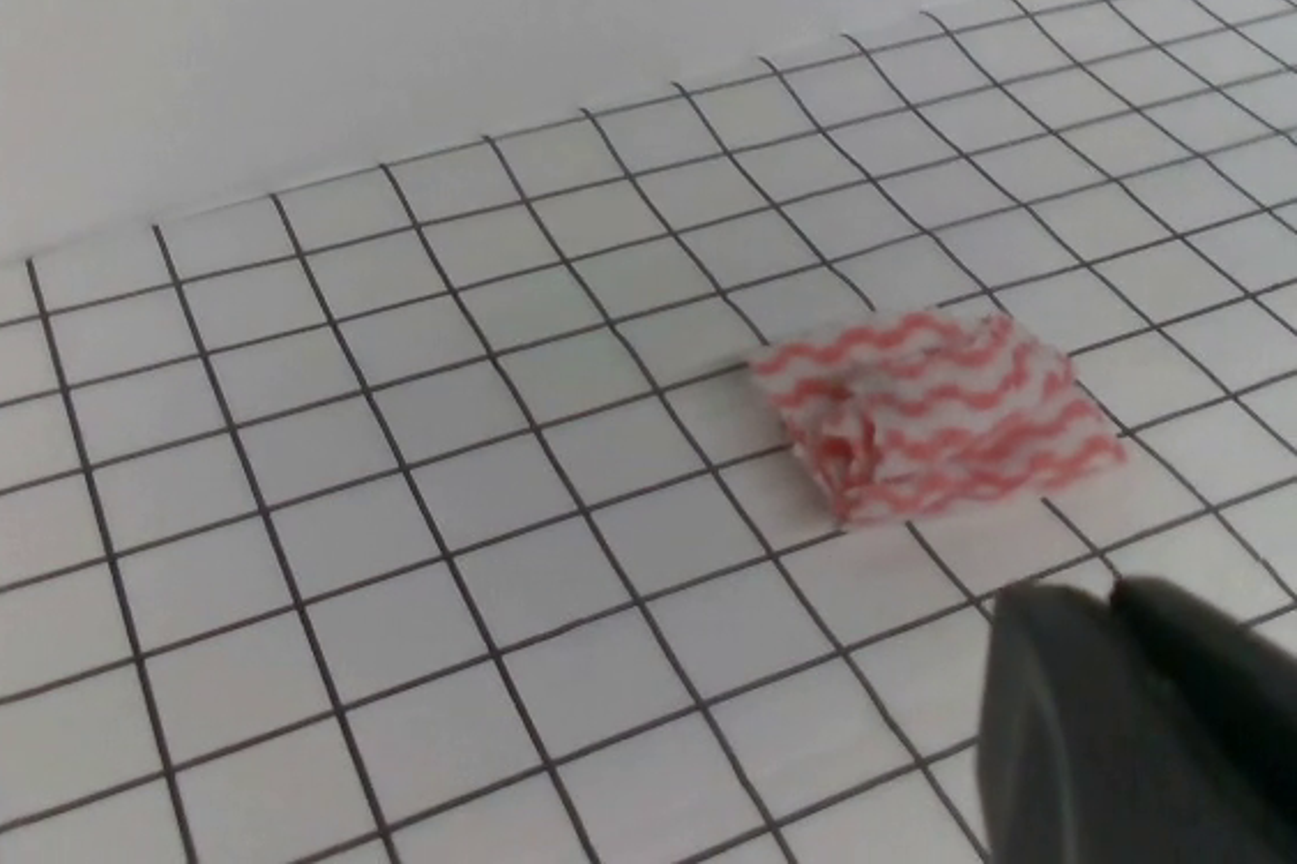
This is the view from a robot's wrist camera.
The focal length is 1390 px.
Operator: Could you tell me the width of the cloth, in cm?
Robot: 10.5 cm
